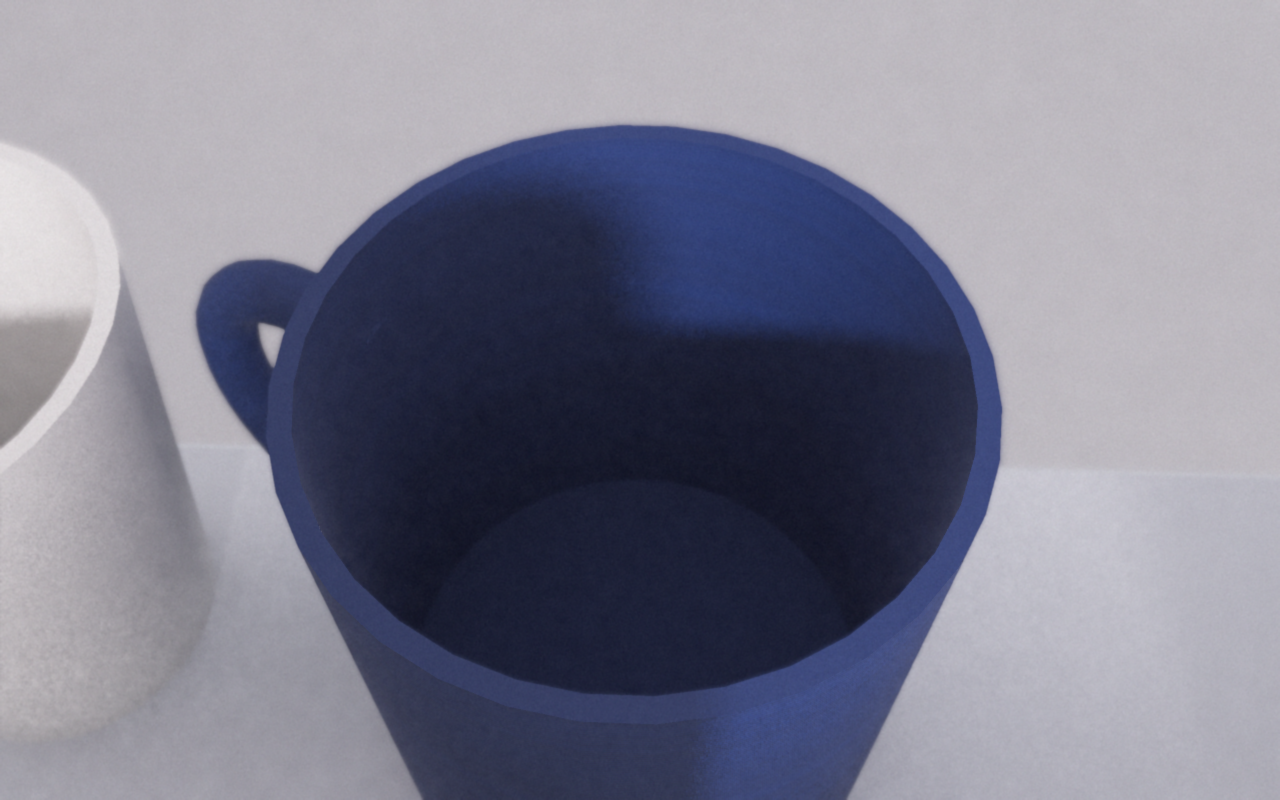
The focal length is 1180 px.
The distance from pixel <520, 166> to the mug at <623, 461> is 3.4in.
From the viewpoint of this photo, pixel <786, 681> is 4.8in away.
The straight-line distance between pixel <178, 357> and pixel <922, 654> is 40.7in.
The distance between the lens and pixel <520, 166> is 6.7in.
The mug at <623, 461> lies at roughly 9.5in from the camera.
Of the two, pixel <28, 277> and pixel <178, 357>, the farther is pixel <178, 357>.
